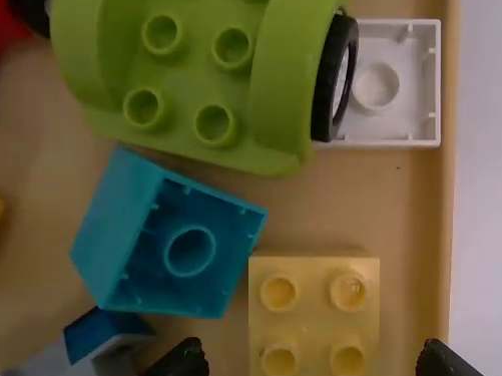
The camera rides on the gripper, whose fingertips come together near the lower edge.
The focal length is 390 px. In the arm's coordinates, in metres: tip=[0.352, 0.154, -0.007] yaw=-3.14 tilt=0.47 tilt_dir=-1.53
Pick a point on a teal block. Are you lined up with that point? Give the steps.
Teal block: pixel (118, 236)
Going straight down, the gripper lands at: (311, 358)
Error right in the picture ≈ -0.043 m
Error up in the picture ≈ 0.030 m
Picture right, in the arm's axes = (cos(yaw), sin(yaw)) = (cos(-3.14), sin(-3.14)) = (-1.000, -0.002)
Picture up, in the arm's axes = (-sin(yaw), cos(yaw)) = (0.002, -1.000)
Move = error right * picture right + error up * picture up = -0.043 * (-1.000, -0.002) + 0.030 * (0.002, -1.000) = (0.043, -0.030) m
New position = tip + move = (0.352, 0.154) + (0.043, -0.030) = (0.395, 0.124) m
Length of the move = sqrt(0.043^2 + (-0.030)^2) = 0.052 m
Lined up (within 0.02 m)? 0.052 >= 0.02, so no
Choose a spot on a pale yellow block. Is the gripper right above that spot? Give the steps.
Pale yellow block: pixel (315, 320)
Going straight down, the gripper lands at: (311, 358)
Error right in the picture ≈ 0.001 m
Error up in the picture ≈ 0.009 m
Picture right, in the arm's axes = (cos(yaw), sin(yaw)) = (cos(-3.14), sin(-3.14)) = (-1.000, -0.002)
Picture up, in the arm's axes = (-sin(yaw), cos(yaw)) = (0.002, -1.000)
Move = error right * picture right + error up * picture up = 0.001 * (-1.000, -0.002) + 0.009 * (0.002, -1.000) = (-0.001, -0.009) m
New position = tip + move = (0.352, 0.154) + (-0.001, -0.009) = (0.351, 0.145) m
Length of the move = sqrt((-0.001)^2 + (-0.009)^2) = 0.009 m
Lined up (within 0.02 m)? 0.009 < 0.02, so yes
